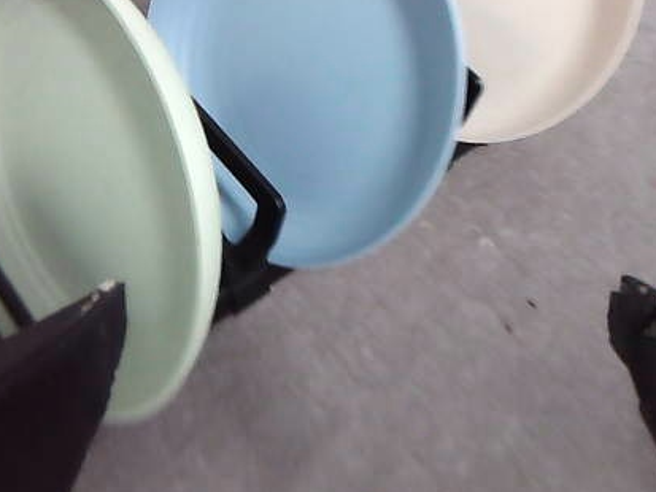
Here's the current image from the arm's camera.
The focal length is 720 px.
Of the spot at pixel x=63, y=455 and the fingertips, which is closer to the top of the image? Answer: the fingertips
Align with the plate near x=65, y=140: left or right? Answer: left
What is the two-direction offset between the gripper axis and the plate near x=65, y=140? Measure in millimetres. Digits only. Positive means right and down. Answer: (-140, 36)
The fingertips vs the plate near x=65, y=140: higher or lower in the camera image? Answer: lower
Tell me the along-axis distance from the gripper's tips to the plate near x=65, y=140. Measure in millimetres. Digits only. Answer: 197
